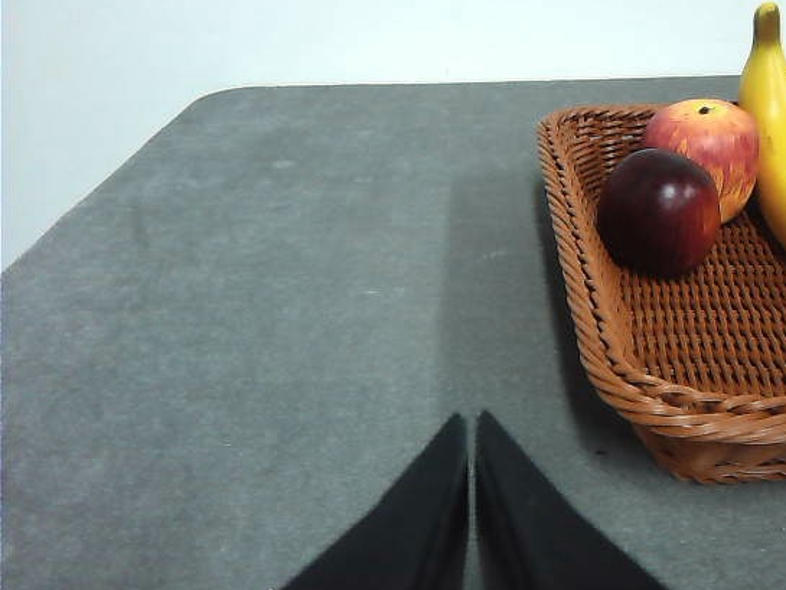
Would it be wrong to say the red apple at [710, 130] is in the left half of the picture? Yes
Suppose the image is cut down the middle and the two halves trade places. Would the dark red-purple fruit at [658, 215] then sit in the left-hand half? Yes
